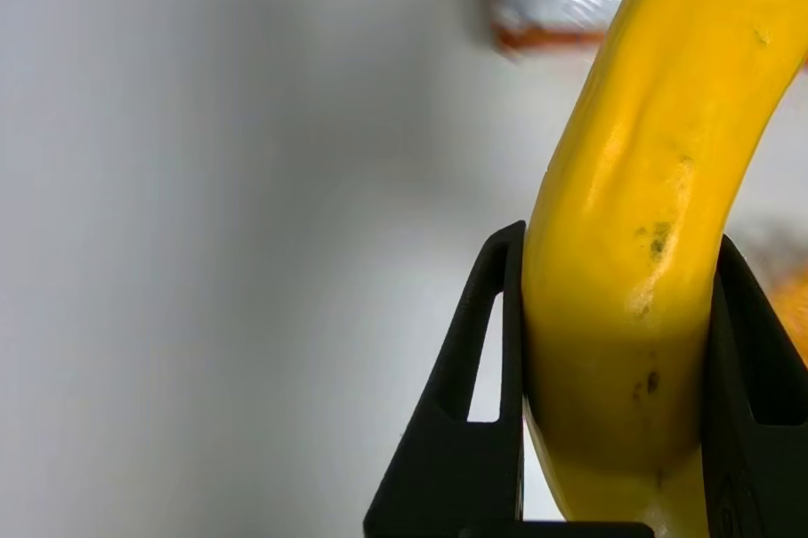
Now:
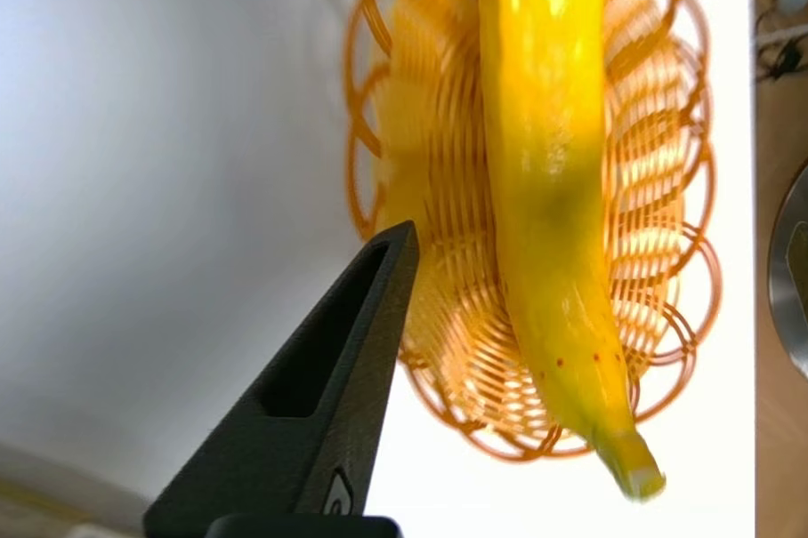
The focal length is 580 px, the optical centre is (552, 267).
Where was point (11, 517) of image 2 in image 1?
out of view
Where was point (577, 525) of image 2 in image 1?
out of view
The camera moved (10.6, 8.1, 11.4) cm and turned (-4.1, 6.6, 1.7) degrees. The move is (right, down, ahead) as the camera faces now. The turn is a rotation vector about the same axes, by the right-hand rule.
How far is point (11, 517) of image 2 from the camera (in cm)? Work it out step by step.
Match in image 1: out of view, so can't triangulate
Depth by eye ≈ 19.2 cm
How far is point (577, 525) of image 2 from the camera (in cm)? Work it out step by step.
Match in image 1: out of view, so can't triangulate
Depth by eye ≈ 27.7 cm
